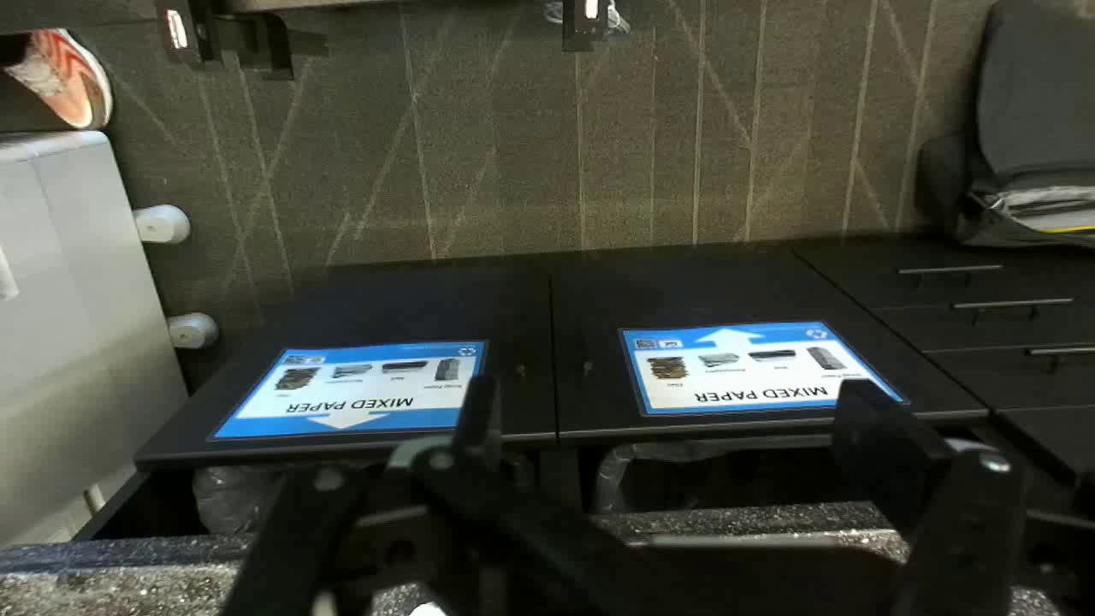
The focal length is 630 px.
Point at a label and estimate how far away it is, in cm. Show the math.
Pixel: (754, 366)
Opposite edges: (633, 373), (862, 362)
Span in the image = √((862 − 633)² + (373 − 362)²) = 229 px
Real span ≈ 27.3 cm
Distance = focal length × real span / span in the image = 630 × 27.3 / 229 = 75.1 cm
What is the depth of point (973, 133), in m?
1.079
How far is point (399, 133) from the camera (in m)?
1.175
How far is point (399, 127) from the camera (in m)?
1.169
